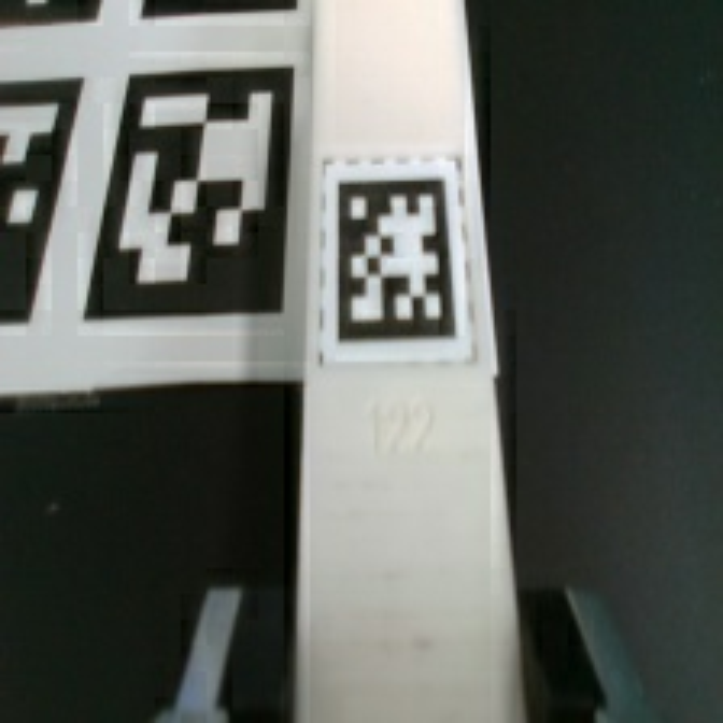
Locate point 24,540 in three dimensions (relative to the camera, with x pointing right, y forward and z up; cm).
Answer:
(-7.3, 10.9, -2.2)

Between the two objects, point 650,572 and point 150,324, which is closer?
point 650,572

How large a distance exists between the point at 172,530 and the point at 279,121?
0.069m

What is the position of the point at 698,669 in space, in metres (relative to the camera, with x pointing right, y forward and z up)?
(0.062, 0.096, -0.033)

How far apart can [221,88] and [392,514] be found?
0.344 ft

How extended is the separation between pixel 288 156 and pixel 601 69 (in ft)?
0.290

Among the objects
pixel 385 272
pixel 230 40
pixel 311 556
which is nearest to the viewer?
pixel 311 556

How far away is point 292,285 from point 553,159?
0.071 meters

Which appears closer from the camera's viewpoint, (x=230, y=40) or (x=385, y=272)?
(x=385, y=272)

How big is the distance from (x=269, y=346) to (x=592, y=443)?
0.073 metres

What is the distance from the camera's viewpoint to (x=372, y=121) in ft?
0.280

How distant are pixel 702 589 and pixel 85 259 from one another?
14.7 cm

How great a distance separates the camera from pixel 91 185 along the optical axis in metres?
0.139

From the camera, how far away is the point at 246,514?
0.357 ft

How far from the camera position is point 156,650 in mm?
101

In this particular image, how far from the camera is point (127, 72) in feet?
0.497

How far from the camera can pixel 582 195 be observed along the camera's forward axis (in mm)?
130

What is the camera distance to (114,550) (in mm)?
108

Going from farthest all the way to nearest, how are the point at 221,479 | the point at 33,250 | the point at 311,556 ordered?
the point at 33,250
the point at 221,479
the point at 311,556

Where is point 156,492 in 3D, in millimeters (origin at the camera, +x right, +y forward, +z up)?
(-46, 111, -17)

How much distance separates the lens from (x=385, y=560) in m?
0.065

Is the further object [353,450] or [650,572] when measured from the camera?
[650,572]

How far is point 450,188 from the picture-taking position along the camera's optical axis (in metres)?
0.094
